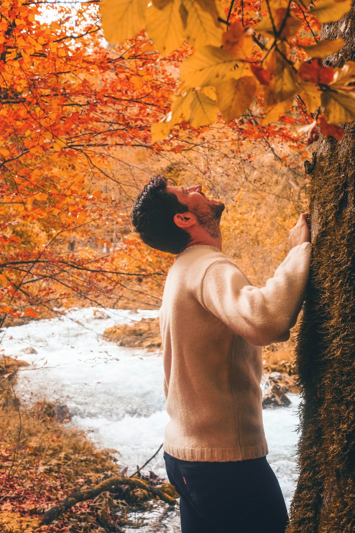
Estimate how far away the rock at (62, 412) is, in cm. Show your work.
Opposite edges: (62, 404), (62, 423)
Real size ≈ 28.8 cm
Size in the image = 423 - 404 = 19 px
Focal length ≈ 410 px
Distance from the camera = focal length · real size / size in the image = 410 · 28.8 / 19 = 621.5 cm
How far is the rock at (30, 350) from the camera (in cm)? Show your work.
Opposite edges: (20, 350), (36, 350)
Real size ≈ 32.1 cm
Size in the image = 36 - 20 = 16 px
Distance from the camera = focal length · real size / size in the image = 410 · 32.1 / 16 = 822.6 cm
